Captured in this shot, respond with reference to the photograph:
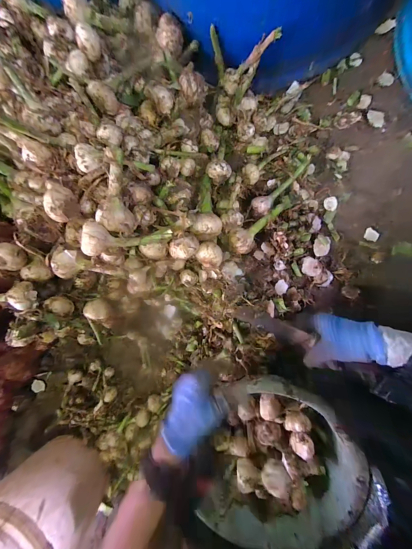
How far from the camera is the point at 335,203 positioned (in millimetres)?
495

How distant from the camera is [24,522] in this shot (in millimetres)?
390

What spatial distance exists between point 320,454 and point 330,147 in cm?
67.8

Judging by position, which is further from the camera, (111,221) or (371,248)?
(371,248)

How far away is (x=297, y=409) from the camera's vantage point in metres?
0.431

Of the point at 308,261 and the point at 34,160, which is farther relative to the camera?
the point at 308,261

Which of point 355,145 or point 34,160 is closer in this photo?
point 34,160

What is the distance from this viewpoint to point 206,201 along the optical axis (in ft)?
1.477

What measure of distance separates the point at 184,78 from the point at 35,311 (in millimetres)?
517

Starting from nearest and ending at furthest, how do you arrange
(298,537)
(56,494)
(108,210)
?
(108,210) < (298,537) < (56,494)

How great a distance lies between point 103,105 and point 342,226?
0.564m

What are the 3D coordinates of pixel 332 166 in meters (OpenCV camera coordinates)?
(0.291, -0.249, 0.491)

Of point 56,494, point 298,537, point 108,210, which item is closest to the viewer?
point 108,210

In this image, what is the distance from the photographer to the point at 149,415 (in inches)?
21.20

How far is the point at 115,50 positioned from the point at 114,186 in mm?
348

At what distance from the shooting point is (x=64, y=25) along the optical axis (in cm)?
41.6

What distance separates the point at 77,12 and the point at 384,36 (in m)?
0.662

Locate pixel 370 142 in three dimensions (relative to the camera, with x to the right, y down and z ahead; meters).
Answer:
(0.370, -0.296, 0.480)

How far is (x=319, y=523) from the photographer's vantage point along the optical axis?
15.84 inches

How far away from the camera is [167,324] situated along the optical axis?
53.0 centimetres

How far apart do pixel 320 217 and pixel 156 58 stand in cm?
48.6

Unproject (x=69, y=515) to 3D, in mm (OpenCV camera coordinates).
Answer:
(-285, 505, 446)

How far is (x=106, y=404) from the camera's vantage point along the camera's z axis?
55.0 cm
